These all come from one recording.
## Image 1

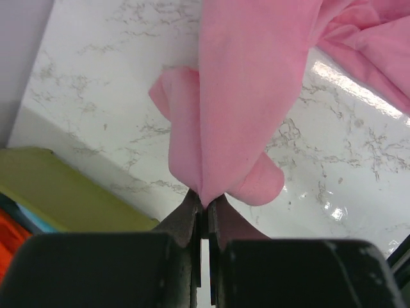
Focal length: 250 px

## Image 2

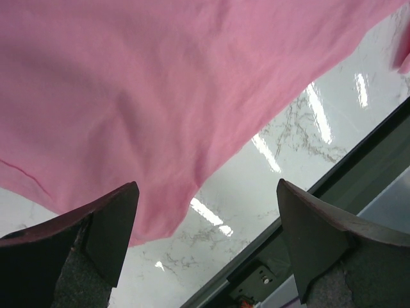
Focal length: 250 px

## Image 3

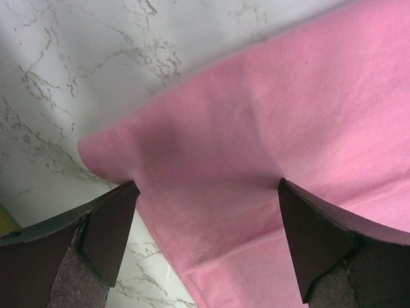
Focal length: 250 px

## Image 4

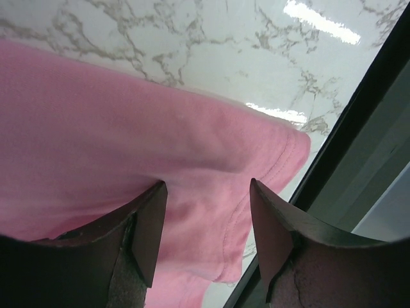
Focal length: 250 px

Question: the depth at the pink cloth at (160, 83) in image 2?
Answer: about 19.2 centimetres

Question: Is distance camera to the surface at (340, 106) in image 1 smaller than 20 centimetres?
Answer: no

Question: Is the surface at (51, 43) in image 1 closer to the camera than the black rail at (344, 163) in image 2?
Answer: no

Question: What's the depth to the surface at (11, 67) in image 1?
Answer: about 42.4 centimetres

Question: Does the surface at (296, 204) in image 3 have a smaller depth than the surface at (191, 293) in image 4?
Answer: yes

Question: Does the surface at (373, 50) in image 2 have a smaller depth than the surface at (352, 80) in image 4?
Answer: no

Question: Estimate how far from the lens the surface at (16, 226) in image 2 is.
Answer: about 19.4 centimetres

